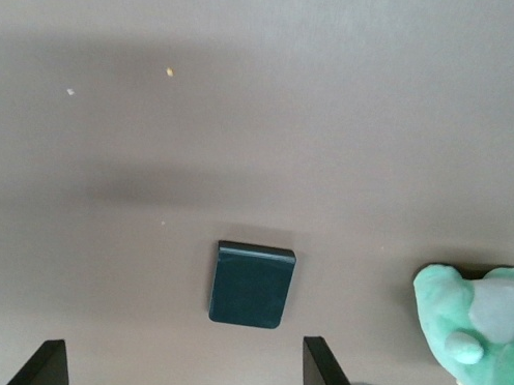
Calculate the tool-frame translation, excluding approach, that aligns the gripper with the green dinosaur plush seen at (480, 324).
Right: 21.4 cm, down: 5.0 cm.
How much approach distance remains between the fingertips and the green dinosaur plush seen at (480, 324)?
12.8 cm.
